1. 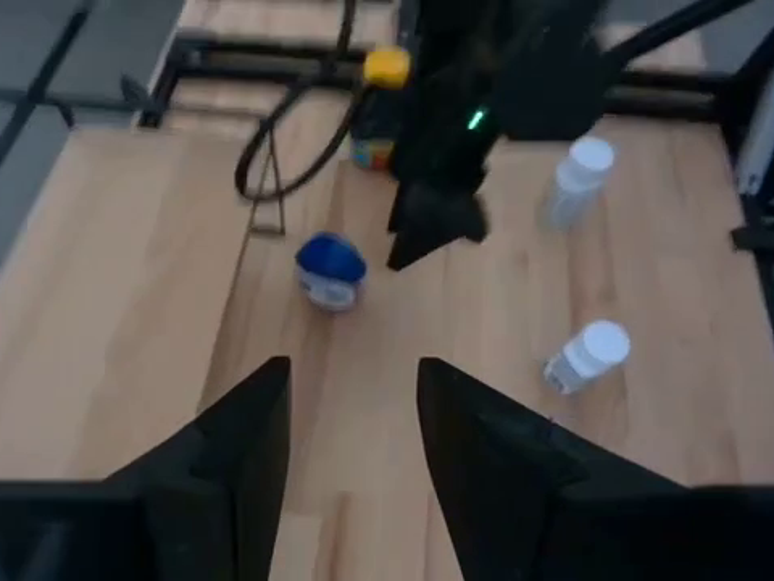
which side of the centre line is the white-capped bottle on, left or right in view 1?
Right.
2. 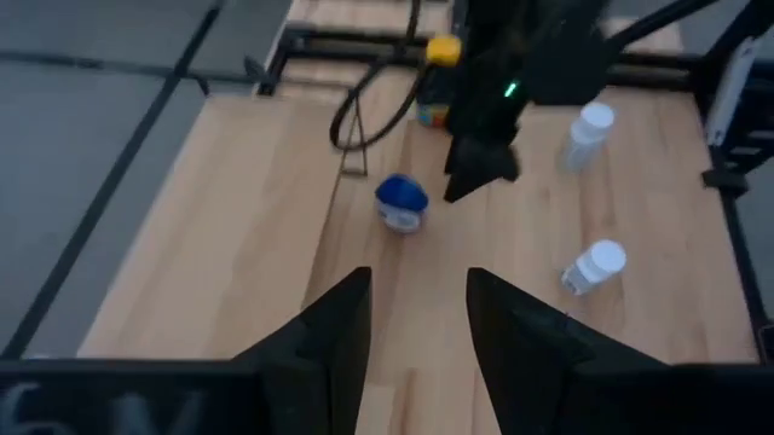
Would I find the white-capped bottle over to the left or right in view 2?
Right.
